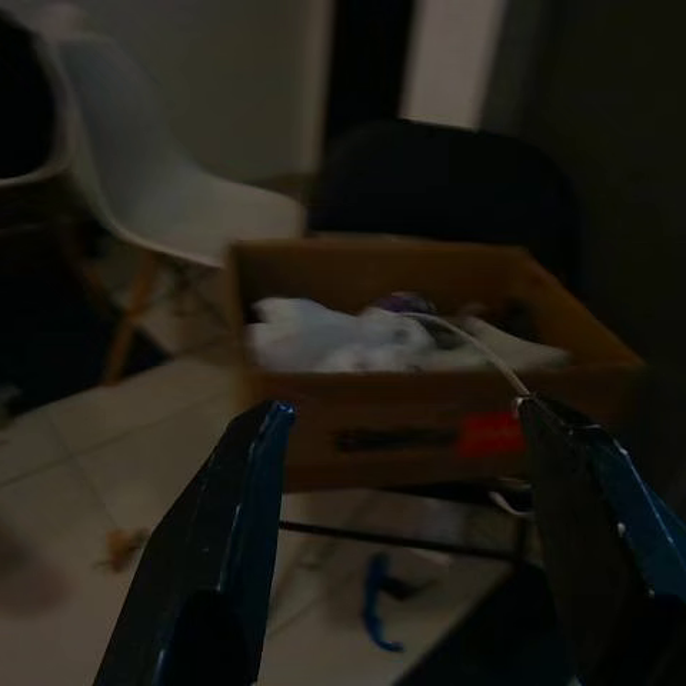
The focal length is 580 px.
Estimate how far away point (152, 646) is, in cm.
6.1
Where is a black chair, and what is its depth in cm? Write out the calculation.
Pixel: (436, 179)
Edge pixels: (322, 163), (579, 223)
Apparent size = √((579 - 322)² + (223 - 163)²) = 264 px
Real size ≈ 41.8 cm
Depth = focal length × real size / apparent size = 580 × 41.8 / 264 = 91.8 cm
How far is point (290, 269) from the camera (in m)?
0.804
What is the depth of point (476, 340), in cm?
72.5
